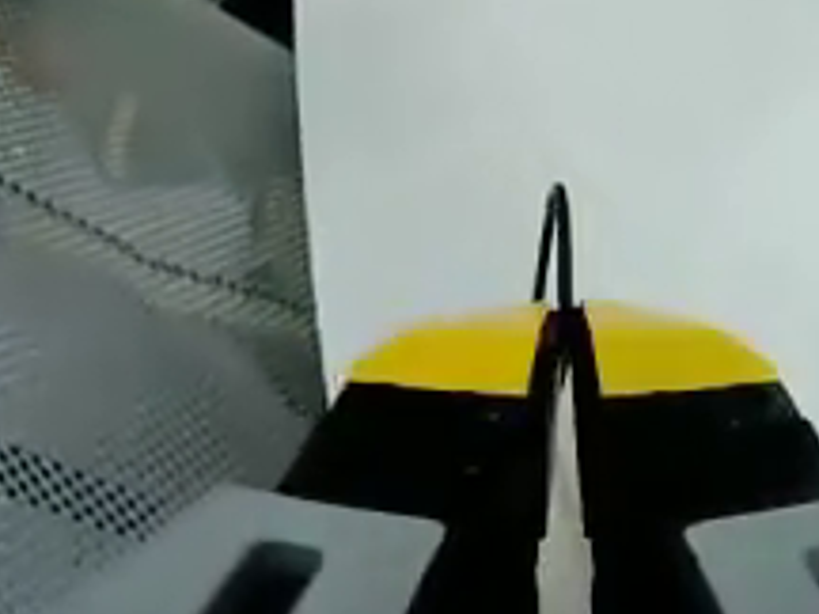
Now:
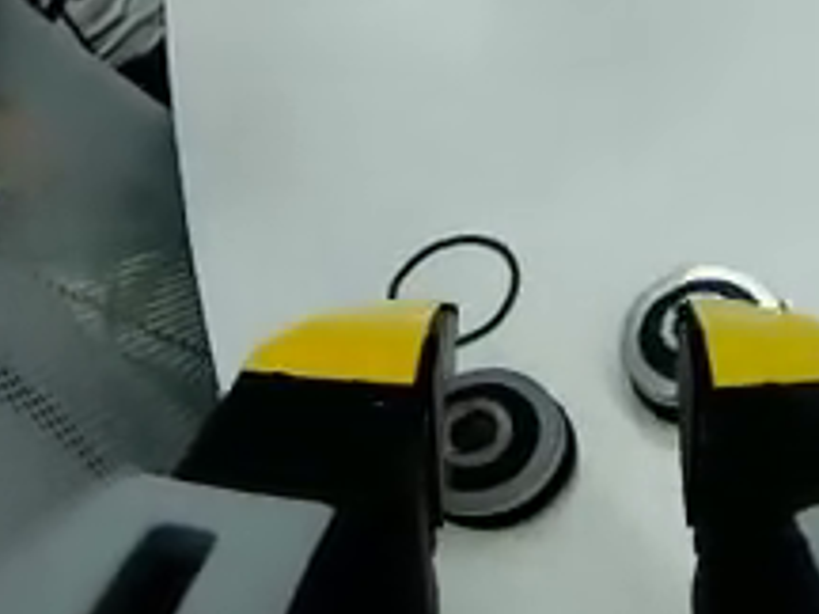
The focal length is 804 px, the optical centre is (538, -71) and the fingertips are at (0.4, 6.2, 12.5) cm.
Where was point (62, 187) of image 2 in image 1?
[156, 152]
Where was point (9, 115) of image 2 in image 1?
[79, 88]
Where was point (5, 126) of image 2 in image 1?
[76, 100]
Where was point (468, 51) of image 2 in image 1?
out of view
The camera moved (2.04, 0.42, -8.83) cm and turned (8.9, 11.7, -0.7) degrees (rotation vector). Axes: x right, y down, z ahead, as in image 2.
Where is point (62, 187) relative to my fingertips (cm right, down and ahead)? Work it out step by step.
Match in image 1: (156, 152)
Lens distortion: too large to triangulate
Estimated depth ~ 26.9 cm
Right of the camera ~ -19.0 cm
Down from the camera ~ 10.4 cm
Offset = (right, down, depth) - fingertips = (-19.0, 10.4, 26.9) - (0.4, 6.2, 12.5) = (-19.4, 4.2, 14.4) cm
If I closed now, would that point be between the fingertips? no
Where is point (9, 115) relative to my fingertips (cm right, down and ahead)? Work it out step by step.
Match in image 1: (79, 88)
Lens distortion: too large to triangulate
Estimated depth ~ 26.9 cm
Right of the camera ~ -21.5 cm
Down from the camera ~ 7.6 cm
Offset = (right, down, depth) - fingertips = (-21.5, 7.6, 26.9) - (0.4, 6.2, 12.5) = (-21.9, 1.4, 14.4) cm
If I closed now, would that point be between the fingertips? no
